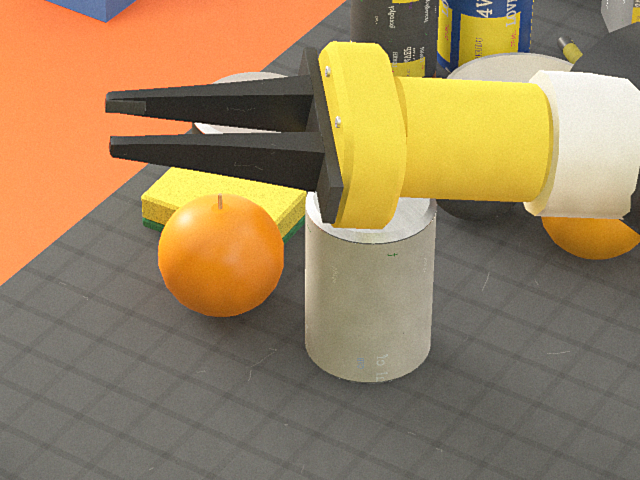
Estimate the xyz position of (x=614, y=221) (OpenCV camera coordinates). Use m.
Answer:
(0.177, -0.011, 1.484)

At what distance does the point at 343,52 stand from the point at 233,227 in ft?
1.121

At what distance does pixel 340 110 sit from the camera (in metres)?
1.087

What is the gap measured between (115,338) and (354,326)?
154mm

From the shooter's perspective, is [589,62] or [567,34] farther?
[567,34]

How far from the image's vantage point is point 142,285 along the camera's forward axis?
1501mm

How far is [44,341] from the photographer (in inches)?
57.39

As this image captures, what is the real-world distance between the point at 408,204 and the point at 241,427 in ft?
0.520

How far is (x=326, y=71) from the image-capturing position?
1.112 m

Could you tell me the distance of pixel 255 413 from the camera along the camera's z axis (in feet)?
4.620

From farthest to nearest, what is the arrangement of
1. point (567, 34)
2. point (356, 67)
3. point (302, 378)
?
point (567, 34), point (302, 378), point (356, 67)

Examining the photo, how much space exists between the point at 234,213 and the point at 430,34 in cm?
25.6

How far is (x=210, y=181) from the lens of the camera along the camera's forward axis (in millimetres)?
1546

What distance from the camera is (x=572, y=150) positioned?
1.105 metres

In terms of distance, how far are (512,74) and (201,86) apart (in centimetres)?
57.8

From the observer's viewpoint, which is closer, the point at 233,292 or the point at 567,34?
the point at 233,292

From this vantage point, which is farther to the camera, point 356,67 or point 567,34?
point 567,34

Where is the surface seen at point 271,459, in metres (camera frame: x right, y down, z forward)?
(-0.027, 0.123, 1.377)

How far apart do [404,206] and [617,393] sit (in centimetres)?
17.0

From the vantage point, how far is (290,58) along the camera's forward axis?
5.587 ft

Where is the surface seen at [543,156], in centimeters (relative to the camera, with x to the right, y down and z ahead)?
(10.1, -3.8, 110.8)

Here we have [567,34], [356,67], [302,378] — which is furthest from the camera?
[567,34]

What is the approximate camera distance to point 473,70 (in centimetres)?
164.7
